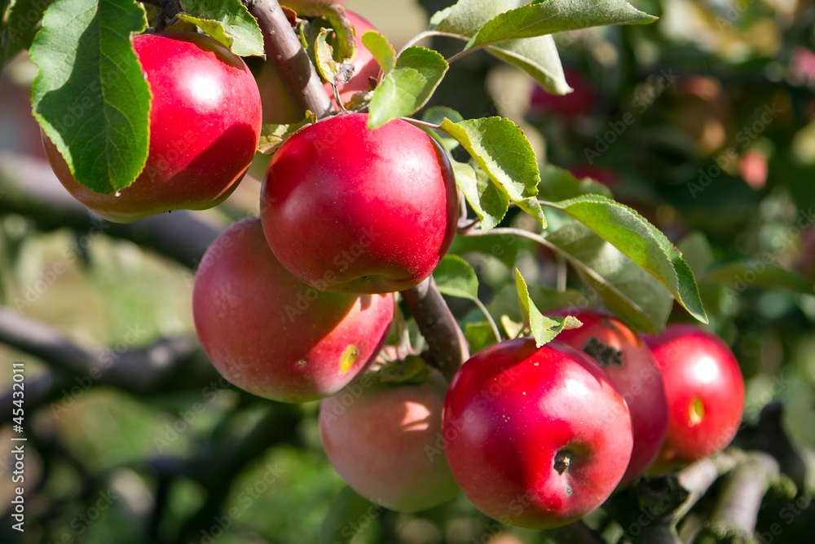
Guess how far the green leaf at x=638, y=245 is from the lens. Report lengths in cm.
~43.4 cm

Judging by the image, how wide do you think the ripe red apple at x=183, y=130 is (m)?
~0.068 m

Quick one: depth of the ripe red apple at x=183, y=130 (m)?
~0.382 m

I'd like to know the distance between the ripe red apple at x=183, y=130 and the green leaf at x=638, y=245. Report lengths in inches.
~6.9 in

